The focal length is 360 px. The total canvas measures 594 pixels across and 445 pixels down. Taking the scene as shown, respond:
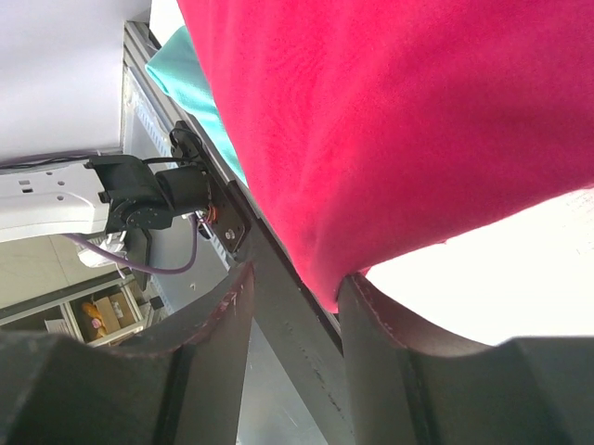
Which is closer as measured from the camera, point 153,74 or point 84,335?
point 153,74

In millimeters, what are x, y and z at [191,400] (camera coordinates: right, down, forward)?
(-20, 32, 66)

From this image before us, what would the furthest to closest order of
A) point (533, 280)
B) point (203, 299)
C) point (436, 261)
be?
point (436, 261) → point (533, 280) → point (203, 299)

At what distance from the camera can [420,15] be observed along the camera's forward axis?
113mm

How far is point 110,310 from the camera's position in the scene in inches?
98.05

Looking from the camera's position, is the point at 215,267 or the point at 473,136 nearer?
the point at 473,136

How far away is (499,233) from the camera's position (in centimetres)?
22.8

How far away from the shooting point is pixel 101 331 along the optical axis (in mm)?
2418

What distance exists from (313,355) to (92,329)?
248.0 centimetres

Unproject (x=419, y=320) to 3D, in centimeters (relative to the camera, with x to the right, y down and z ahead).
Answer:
(2.9, 2.2, 8.7)

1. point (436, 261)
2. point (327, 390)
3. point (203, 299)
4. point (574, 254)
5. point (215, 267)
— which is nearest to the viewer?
point (203, 299)

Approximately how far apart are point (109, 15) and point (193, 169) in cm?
30.7

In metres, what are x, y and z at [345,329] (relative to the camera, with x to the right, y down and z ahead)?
(0.017, 0.037, 0.130)

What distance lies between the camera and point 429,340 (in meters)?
0.071

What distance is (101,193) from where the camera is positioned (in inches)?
15.05

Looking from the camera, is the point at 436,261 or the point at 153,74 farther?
the point at 436,261

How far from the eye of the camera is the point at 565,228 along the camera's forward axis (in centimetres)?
20.1

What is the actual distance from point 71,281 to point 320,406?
8.193ft

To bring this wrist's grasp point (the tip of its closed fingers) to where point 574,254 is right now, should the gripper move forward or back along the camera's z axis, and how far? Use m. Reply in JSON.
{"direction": "forward", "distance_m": 0.051}

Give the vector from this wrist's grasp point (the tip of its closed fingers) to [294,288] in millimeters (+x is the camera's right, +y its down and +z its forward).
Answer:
(-3, 53, 270)

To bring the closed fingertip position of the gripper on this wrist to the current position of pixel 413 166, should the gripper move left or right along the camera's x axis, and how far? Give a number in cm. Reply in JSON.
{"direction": "right", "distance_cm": 4.0}

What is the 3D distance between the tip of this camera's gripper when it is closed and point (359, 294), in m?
0.048

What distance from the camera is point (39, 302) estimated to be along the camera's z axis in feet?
7.472

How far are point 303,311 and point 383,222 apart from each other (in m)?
0.307

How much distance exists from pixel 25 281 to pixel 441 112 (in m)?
2.812

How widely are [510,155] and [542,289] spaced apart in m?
0.150

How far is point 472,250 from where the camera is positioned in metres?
0.245
